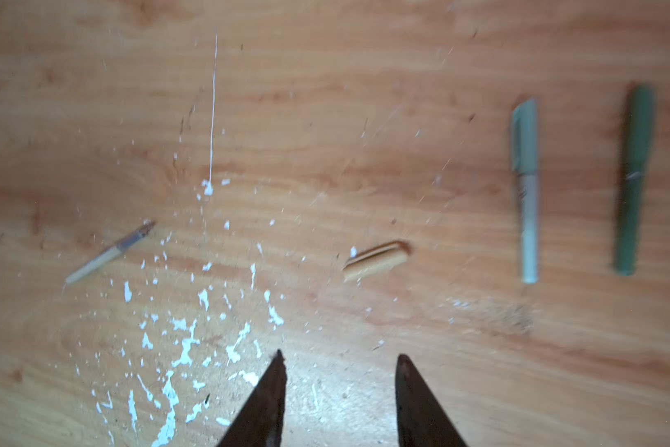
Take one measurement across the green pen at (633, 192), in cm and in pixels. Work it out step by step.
Real size ~ 13.9 cm
Edge pixels: (626, 275), (643, 85)
Apparent size = sqrt((643 - 626)**2 + (275 - 85)**2) = 191 px
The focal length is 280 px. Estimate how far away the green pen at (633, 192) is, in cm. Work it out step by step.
Depth = focal length * real size / apparent size = 280 * 13.9 / 191 = 20.4 cm
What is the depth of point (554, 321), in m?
0.216
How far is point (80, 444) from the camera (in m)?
0.295
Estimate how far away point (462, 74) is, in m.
0.253
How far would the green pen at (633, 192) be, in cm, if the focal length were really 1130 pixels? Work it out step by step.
Depth = focal length * real size / apparent size = 1130 * 13.9 / 191 = 82.2 cm
